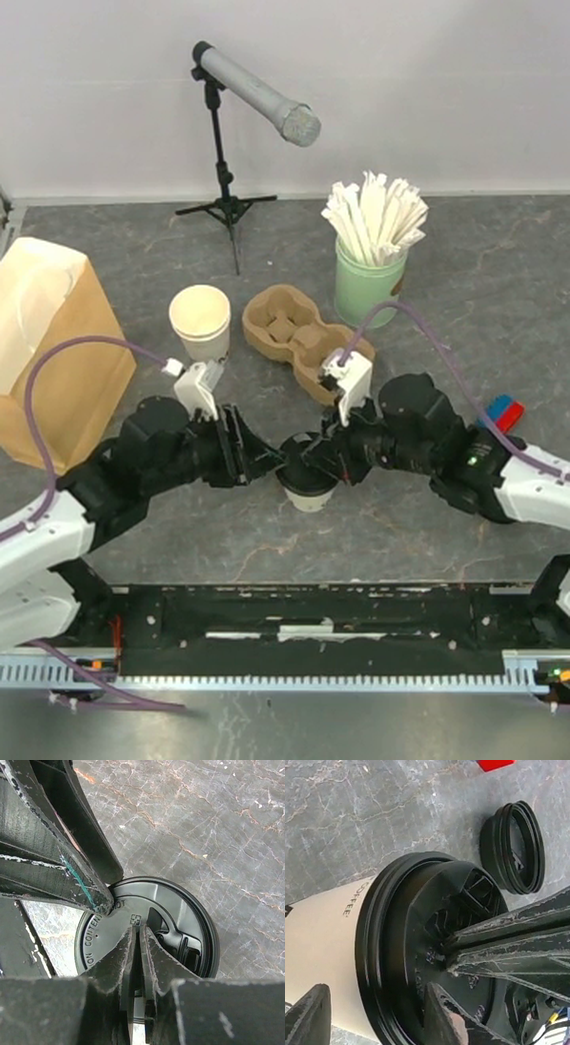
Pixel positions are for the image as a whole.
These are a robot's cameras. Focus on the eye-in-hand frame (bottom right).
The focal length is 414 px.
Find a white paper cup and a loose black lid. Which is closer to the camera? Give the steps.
White paper cup: pixel (317, 951), depth ≈ 16.9 cm
Loose black lid: pixel (515, 846), depth ≈ 42.3 cm
Depths: 16.9 < 42.3
Closer to the camera: white paper cup
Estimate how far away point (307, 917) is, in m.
0.187
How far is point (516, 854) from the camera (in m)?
0.421
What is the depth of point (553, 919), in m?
0.147
